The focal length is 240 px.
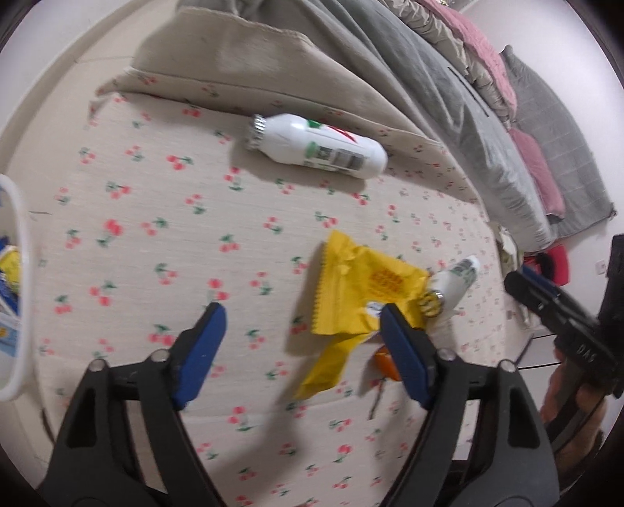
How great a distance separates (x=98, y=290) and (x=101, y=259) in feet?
0.06

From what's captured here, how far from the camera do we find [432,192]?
0.27 m

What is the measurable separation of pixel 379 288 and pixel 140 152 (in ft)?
0.64

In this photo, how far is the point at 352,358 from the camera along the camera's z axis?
0.16 m

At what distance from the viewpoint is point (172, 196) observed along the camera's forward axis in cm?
13.2

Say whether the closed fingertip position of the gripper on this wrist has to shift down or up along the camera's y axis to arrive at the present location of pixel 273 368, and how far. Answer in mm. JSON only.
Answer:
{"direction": "down", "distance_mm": 39}

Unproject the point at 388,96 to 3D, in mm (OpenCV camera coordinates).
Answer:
(77, -133, 174)

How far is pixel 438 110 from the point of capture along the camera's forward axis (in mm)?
201

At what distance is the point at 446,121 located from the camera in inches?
8.40

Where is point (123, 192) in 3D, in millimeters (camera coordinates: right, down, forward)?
(-111, -34, 116)

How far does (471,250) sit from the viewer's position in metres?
0.28

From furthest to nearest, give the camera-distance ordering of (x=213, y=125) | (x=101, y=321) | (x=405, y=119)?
(x=405, y=119) → (x=213, y=125) → (x=101, y=321)

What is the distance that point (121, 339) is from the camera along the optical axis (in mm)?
96

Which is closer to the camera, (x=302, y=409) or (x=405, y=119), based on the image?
(x=302, y=409)

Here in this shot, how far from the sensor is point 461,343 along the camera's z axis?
22.4 centimetres

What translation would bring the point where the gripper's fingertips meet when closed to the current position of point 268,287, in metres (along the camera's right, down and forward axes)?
(-0.021, -0.009, 0.015)

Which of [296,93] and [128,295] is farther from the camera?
[296,93]

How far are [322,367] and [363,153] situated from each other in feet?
0.51

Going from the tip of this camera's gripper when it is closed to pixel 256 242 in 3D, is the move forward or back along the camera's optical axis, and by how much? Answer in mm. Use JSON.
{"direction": "forward", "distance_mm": 20}

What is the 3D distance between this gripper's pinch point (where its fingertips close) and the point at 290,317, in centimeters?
2.0

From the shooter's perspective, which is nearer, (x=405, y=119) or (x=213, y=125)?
(x=213, y=125)

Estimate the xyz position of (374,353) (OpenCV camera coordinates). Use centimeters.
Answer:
(5.5, 8.3, 16.7)

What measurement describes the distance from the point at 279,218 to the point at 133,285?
0.10 meters

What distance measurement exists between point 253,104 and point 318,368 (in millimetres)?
189

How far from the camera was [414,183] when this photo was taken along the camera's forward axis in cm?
25.5

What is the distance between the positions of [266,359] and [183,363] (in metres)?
0.07

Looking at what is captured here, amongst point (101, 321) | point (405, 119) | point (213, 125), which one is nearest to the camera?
point (101, 321)
